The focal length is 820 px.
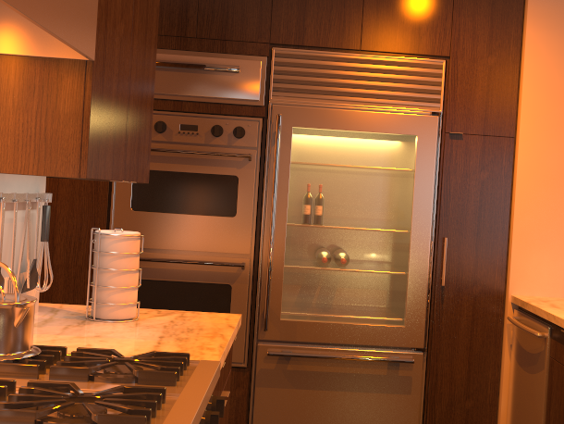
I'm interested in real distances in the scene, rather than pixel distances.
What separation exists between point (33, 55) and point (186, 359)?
0.87 metres

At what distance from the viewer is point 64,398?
170cm

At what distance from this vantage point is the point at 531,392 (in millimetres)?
3843

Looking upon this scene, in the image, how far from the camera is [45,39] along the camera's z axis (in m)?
2.15

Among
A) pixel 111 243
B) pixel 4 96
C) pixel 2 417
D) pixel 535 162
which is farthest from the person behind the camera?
pixel 535 162

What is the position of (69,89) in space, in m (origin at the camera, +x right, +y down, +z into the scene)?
(-0.55, -0.32, 2.16)

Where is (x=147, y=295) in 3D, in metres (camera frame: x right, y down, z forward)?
(-0.69, 0.43, 4.33)

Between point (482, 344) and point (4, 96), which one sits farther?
point (482, 344)

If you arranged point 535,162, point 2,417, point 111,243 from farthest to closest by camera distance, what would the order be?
point 535,162 → point 111,243 → point 2,417

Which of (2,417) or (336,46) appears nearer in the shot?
(2,417)

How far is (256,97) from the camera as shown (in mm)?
4285

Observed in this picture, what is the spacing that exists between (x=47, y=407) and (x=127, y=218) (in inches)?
111

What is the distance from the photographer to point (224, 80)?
429 cm

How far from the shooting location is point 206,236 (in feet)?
14.1

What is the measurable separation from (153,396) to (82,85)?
884mm

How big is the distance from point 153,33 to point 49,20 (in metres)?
1.20

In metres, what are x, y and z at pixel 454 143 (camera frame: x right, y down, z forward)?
(0.91, -0.36, 4.28)

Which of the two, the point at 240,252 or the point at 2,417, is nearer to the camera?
the point at 2,417

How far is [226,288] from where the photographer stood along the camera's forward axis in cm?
432

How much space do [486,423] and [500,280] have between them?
30.3 inches

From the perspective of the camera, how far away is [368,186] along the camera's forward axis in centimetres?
430

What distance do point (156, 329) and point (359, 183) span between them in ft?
6.29

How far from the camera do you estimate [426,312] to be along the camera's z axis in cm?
429
